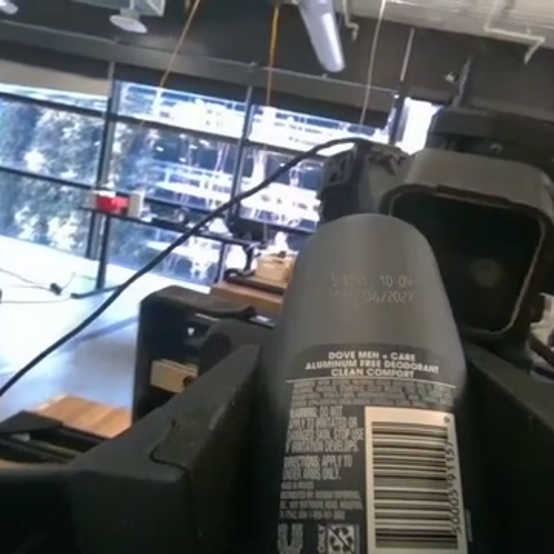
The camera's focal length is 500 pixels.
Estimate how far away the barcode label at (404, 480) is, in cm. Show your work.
Actual size ~ 1.4 cm
Edge pixels: (366, 482), (459, 479)
Apparent size = sqrt((459 - 366)**2 + (482 - 479)**2) = 93 px
Depth = focal length * actual size / apparent size = 500 * 1.4 / 93 = 7.5 cm
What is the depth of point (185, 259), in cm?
452.1
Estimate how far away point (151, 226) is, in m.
4.493
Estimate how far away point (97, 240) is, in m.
4.744
